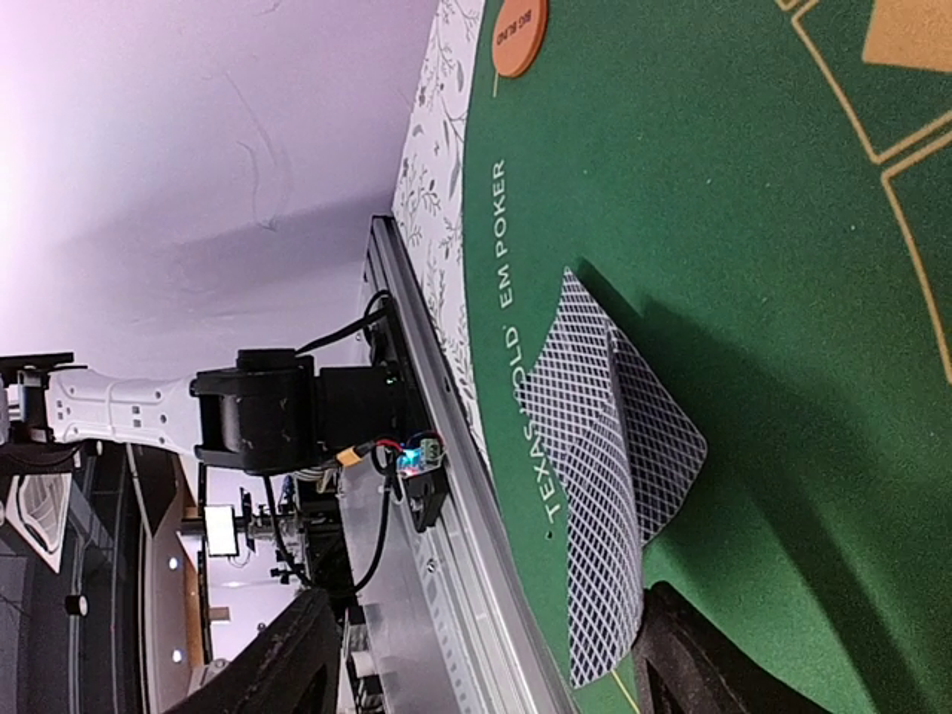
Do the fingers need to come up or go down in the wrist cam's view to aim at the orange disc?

Up

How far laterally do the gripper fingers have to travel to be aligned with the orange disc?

0.019 m right

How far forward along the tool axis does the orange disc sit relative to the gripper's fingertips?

0.180 m

